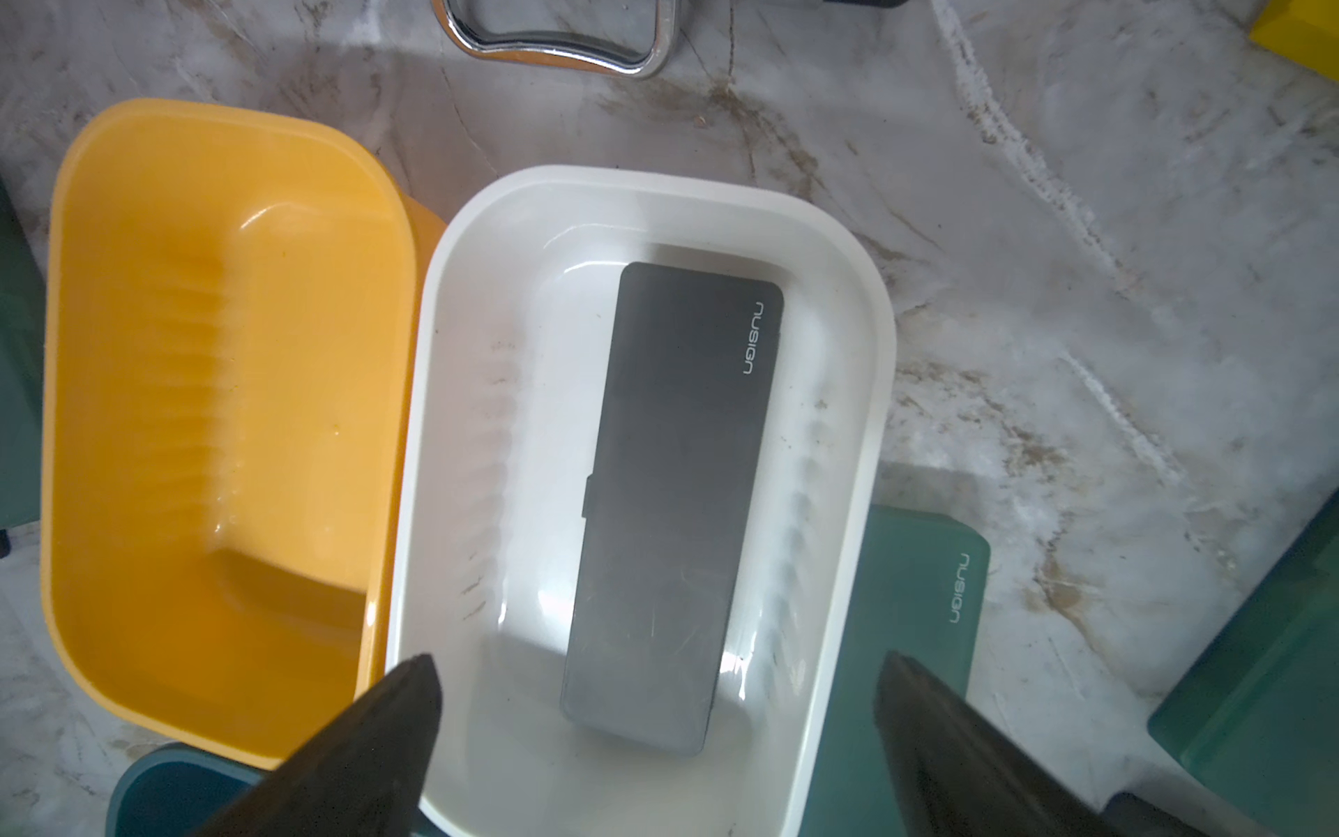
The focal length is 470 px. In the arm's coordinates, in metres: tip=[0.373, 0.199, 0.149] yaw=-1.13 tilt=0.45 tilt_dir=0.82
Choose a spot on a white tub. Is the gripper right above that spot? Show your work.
White tub: at (869, 289)
Spot straight below the gripper: (706, 531)
Gap right in the image ≈ 0.054 m
Gap up in the image ≈ 0.085 m
Image right, in the arm's axes = (cos(yaw), sin(yaw)) = (cos(-1.13), sin(-1.13)) = (0.427, -0.904)
Image up, in the arm's axes = (-sin(yaw), cos(yaw)) = (0.904, 0.427)
Move = gap right × image right + gap up × image up = 0.054 × (0.427, -0.904) + 0.085 × (0.904, 0.427) = (0.100, -0.013) m
Target = tip + move = (0.373, 0.199) + (0.100, -0.013) = (0.473, 0.186) m
Length of the move = √(0.100² + (-0.013)²) = 0.101 m
Lined up (within 0.02 m)? 0.101 ≥ 0.02, so no
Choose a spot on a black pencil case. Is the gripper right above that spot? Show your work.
Black pencil case: at (666, 492)
Spot straight below the gripper: (706, 531)
Gap right in the image ≈ -0.017 m
Gap up in the image ≈ 0.016 m
Image right, in the arm's axes = (cos(yaw), sin(yaw)) = (cos(-1.13), sin(-1.13)) = (0.427, -0.904)
Image up, in the arm's axes = (-sin(yaw), cos(yaw)) = (0.904, 0.427)
Move = gap right × image right + gap up × image up = -0.017 × (0.427, -0.904) + 0.016 × (0.904, 0.427) = (0.007, 0.022) m
Target = tip + move = (0.373, 0.199) + (0.007, 0.022) = (0.380, 0.221) m
Length of the move = √(0.007² + 0.022²) = 0.023 m
Lined up (within 0.02 m)? 0.023 ≥ 0.02, so no
